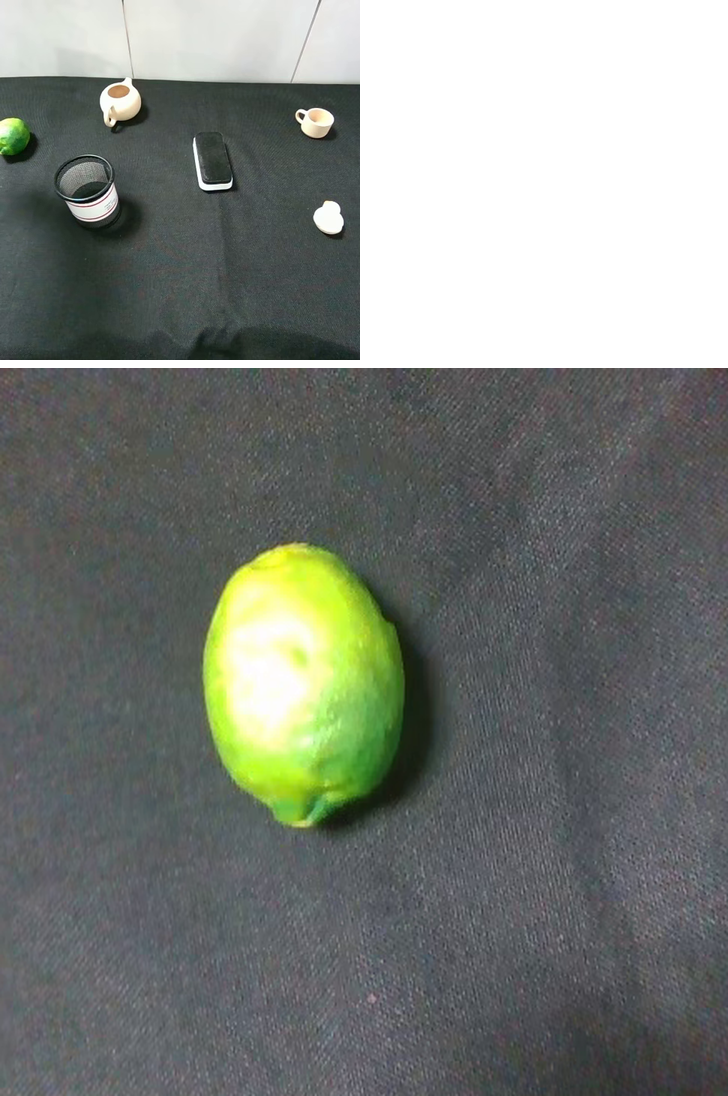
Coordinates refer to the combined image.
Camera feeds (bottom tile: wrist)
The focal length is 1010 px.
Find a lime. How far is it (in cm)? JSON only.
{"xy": [303, 686], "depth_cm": 29.4}
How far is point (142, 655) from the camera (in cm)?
35.8
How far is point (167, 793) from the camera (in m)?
0.353
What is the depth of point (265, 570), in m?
0.308
